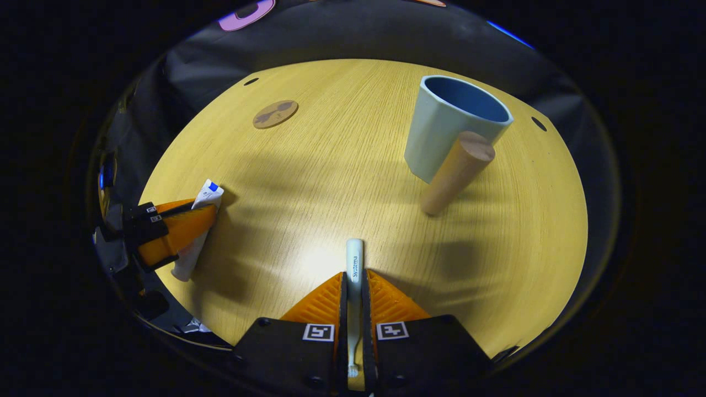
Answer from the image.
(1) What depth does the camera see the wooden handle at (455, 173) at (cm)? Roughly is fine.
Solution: About 8 cm.
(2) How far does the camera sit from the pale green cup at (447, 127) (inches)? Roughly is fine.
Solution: Roughly 4 in from the viewpoint.
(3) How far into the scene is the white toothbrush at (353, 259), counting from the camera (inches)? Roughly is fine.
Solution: I'd estimate 6 in.
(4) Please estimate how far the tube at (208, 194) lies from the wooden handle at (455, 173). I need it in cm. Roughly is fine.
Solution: Just about 24 cm.
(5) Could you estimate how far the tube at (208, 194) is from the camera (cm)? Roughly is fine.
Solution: The tube at (208, 194) sits about 16 cm away.
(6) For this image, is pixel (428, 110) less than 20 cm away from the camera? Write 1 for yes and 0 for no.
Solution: 1
